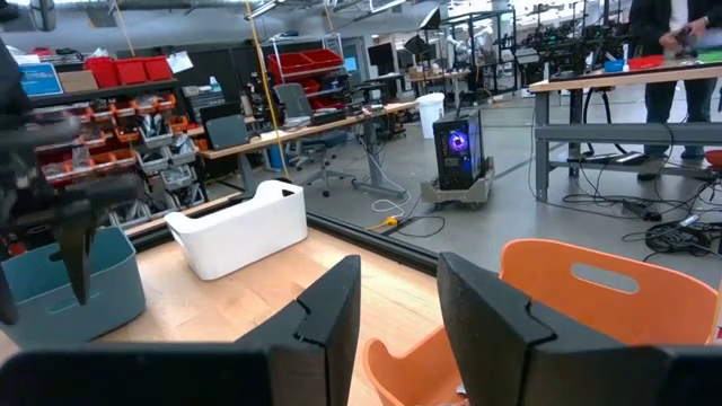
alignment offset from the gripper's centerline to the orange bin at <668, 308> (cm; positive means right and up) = 19.9, -9.7
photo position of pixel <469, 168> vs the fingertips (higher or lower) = higher
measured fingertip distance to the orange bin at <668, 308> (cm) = 24.8
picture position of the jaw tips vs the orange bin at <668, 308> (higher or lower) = higher
